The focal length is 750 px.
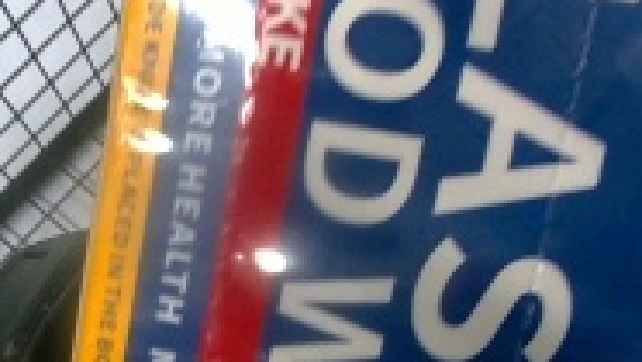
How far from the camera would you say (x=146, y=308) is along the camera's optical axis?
60 mm

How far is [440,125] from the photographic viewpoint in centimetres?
6.0

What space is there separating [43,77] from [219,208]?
15.5 centimetres

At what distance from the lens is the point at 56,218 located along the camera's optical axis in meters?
0.20

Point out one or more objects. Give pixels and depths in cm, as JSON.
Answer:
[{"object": "box", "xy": [436, 236], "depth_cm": 6.0}]

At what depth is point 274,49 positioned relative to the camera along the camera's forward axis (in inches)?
2.34

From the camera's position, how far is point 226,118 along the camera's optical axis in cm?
6.0

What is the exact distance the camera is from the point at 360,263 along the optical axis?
0.197ft

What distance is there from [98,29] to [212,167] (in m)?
0.16

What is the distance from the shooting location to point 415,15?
0.06 m

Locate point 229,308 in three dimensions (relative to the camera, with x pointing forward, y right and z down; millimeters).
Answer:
(60, -7, 10)

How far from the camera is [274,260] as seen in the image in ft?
0.20

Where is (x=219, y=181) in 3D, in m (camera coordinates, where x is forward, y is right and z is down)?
(0.060, -0.008, 0.000)

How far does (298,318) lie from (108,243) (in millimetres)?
17

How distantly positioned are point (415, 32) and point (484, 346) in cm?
2.5
